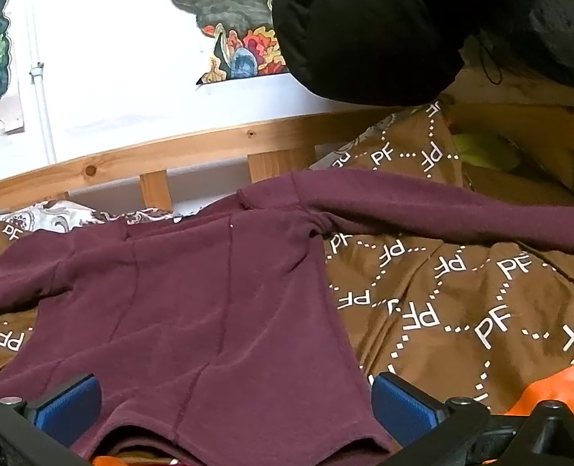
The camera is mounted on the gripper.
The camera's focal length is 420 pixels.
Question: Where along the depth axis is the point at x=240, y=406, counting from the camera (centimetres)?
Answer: About 27.1 cm

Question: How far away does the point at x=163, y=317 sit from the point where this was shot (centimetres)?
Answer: About 40.0 cm

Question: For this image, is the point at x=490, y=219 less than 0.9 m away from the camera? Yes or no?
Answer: Yes

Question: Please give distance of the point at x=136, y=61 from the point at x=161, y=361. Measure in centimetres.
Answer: About 58.1 cm

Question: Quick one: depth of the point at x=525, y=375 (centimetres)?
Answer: About 21.6 cm

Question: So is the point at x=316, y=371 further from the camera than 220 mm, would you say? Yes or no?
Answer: Yes

